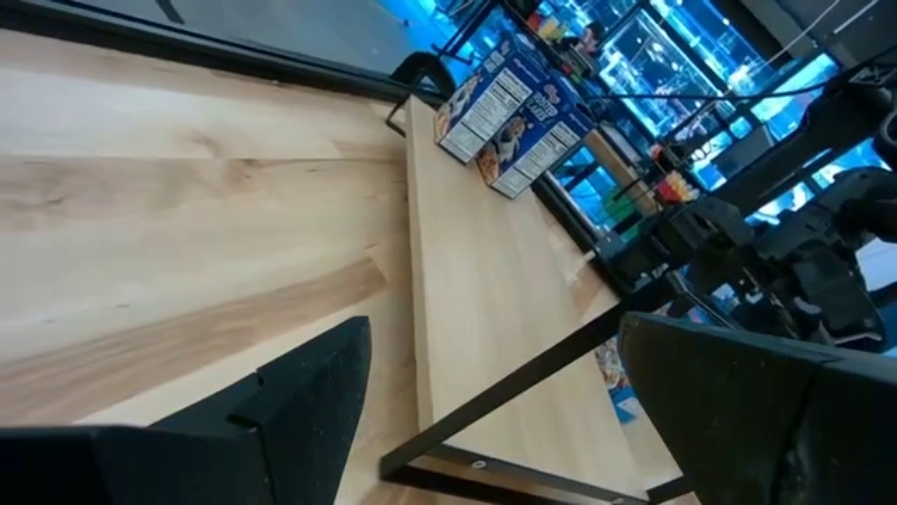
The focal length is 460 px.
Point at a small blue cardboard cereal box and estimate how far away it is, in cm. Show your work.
Position in the image: (494, 93)
Edge pixels: (444, 147), (534, 47)
Size in pixels = √((534 - 444)² + (147 - 47)²) = 135 px
Real size ≈ 12.9 cm
Distance from the camera = focal length · real size / size in pixels = 460 · 12.9 / 135 = 44.0 cm
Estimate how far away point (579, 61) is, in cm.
359.9
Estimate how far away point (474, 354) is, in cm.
29.3
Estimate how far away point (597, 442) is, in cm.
33.0
